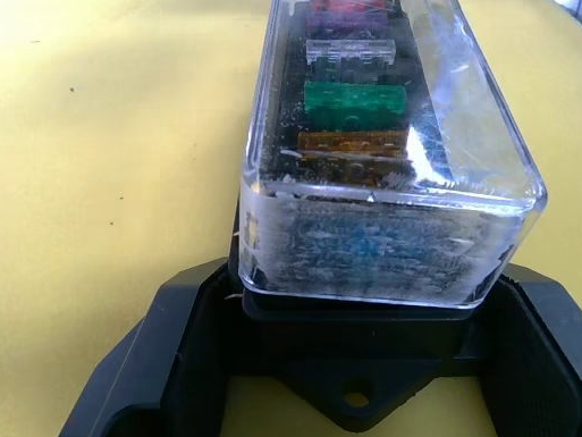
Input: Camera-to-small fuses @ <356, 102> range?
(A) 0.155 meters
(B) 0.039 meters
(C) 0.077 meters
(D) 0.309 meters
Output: C
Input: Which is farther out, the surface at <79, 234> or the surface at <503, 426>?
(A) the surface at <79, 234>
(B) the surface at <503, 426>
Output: A
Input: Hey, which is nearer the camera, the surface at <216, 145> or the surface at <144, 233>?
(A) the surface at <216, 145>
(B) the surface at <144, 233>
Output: B
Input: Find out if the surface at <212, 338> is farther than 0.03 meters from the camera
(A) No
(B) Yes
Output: B
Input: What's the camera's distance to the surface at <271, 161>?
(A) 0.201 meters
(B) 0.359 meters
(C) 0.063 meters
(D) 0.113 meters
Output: C
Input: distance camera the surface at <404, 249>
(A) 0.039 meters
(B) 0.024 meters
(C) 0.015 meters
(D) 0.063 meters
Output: D
